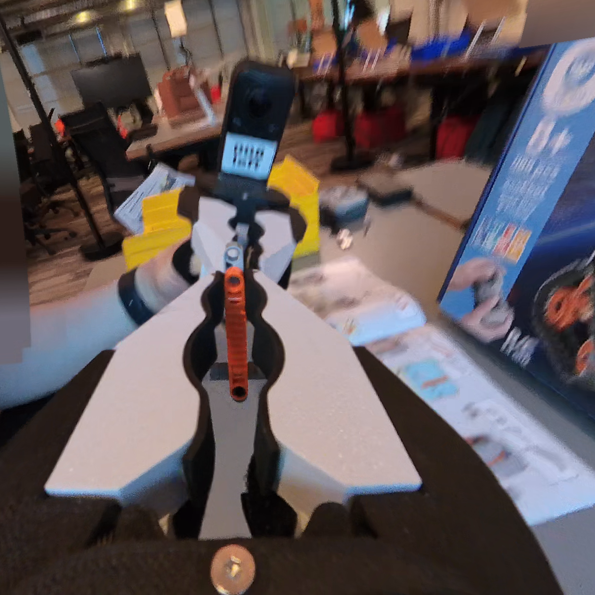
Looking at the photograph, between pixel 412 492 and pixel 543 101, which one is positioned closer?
pixel 412 492

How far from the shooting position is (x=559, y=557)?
0.726ft

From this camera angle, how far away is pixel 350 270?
20.19 inches

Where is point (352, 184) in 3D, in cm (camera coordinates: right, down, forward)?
(40.1, -88.8, 310.5)

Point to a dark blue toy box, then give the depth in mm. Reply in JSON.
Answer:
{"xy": [594, 221], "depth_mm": 270}

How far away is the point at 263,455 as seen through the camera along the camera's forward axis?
75 mm

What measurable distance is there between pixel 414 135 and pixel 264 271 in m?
4.10

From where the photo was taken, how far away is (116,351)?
8.8 cm

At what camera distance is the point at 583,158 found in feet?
0.91

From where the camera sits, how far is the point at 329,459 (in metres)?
0.07

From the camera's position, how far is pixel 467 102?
2.80 m

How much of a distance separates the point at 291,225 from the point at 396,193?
0.47 meters

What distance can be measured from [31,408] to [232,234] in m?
0.31

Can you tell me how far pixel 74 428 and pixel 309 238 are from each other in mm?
514

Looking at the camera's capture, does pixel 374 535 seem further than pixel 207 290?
No

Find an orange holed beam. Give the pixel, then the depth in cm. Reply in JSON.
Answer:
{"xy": [235, 335], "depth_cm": 14.6}

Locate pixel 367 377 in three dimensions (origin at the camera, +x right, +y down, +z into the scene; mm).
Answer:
(15, 18, 89)

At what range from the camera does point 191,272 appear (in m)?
0.24

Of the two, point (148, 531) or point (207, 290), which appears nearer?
point (148, 531)
